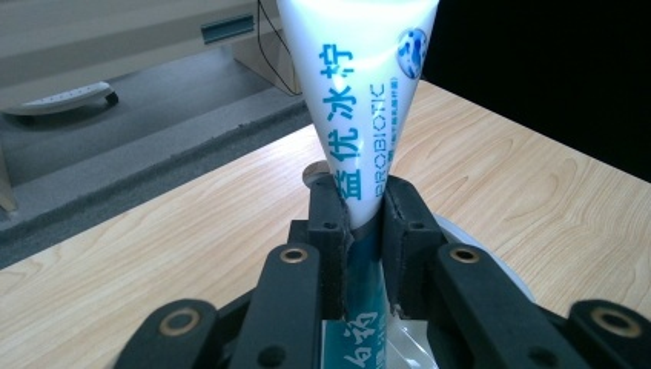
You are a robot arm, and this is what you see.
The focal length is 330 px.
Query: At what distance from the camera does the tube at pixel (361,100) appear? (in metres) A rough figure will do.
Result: 0.08 metres.
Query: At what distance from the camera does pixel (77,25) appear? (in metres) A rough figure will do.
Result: 0.97 metres.
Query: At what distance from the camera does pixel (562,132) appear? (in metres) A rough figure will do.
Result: 1.11 metres.
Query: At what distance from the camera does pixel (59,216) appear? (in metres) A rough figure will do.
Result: 1.09 metres.
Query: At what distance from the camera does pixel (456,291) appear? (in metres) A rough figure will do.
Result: 0.06 metres.
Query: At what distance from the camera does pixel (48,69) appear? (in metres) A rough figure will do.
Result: 0.98 metres.
